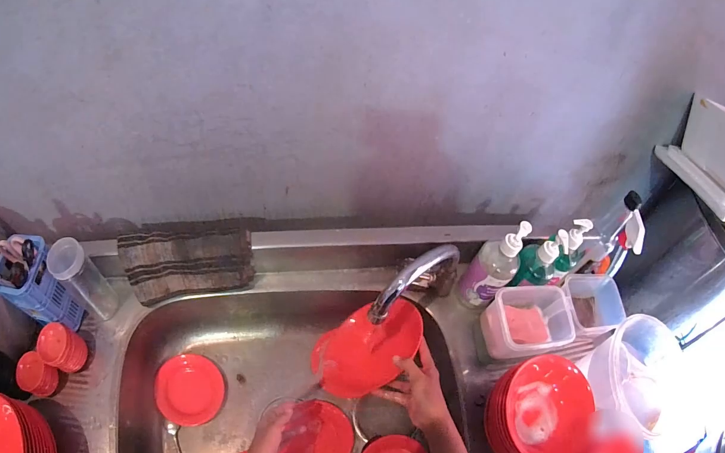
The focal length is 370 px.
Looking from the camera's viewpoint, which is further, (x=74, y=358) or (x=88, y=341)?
(x=88, y=341)

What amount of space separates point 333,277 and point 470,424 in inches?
13.68

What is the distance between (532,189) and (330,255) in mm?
460

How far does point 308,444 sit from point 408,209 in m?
0.480

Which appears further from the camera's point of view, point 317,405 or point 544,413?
point 317,405

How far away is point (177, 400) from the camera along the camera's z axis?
565mm

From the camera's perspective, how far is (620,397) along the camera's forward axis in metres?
0.393

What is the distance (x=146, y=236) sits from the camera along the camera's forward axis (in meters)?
0.500

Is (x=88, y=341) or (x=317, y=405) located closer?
(x=88, y=341)

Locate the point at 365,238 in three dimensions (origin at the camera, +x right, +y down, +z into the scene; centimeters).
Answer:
(0.5, 1.9, 61.5)

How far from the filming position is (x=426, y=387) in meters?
0.423

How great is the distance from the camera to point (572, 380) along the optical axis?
1.525 ft

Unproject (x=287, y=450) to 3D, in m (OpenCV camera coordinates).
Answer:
(-0.127, 0.392, 0.547)

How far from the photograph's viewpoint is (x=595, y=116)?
572 millimetres

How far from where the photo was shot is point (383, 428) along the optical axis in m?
0.607

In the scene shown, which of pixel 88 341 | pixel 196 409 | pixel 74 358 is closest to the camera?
pixel 74 358

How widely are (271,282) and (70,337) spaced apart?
0.364m

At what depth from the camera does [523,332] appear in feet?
1.816

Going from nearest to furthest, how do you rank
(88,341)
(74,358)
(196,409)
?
1. (74,358)
2. (88,341)
3. (196,409)

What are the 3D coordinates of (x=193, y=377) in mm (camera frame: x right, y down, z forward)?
(-310, 275, 582)

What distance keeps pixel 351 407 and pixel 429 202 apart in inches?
16.62

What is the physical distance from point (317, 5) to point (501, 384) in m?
0.565

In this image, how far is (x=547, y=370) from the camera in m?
0.451
